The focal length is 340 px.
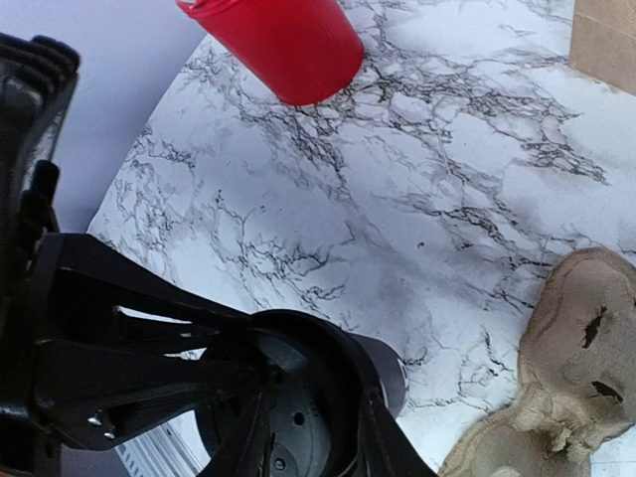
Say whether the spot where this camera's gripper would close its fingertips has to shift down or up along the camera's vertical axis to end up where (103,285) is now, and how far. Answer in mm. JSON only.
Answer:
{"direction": "up", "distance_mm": 34}

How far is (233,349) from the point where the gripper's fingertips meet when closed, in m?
0.050

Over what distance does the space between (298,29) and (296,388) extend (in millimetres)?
245

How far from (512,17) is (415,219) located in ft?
0.707

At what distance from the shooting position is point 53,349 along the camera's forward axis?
2.98 inches

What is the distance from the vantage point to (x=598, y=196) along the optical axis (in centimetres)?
17.2

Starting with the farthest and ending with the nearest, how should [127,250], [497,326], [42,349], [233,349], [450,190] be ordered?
[127,250], [450,190], [497,326], [233,349], [42,349]

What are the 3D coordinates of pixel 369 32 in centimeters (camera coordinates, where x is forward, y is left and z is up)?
(30.3, -6.0, 20.6)

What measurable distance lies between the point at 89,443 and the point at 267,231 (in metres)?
0.223

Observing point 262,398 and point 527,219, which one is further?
point 527,219

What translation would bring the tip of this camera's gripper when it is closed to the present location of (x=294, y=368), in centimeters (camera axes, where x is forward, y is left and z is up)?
(2.0, 0.7, 0.5)

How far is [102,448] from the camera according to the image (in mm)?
101

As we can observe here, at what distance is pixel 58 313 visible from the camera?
0.306 feet

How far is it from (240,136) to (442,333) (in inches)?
10.70

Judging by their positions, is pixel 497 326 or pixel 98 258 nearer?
pixel 98 258

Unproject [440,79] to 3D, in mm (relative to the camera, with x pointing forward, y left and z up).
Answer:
(252, -109, 129)

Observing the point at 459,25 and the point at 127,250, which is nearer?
the point at 459,25

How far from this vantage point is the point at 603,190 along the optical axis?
171 millimetres

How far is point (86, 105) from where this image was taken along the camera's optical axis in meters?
0.424

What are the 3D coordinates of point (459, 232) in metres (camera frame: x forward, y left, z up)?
(0.217, -0.101, 0.002)

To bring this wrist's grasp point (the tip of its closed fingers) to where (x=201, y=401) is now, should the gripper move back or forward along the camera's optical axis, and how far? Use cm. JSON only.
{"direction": "forward", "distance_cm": 2.4}

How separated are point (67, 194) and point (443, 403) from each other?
0.599 meters

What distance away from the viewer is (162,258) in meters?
0.360

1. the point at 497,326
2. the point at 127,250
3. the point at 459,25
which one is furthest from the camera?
the point at 127,250

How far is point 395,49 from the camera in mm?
282

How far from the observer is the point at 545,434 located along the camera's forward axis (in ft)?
0.488

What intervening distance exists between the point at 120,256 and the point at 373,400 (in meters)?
0.098
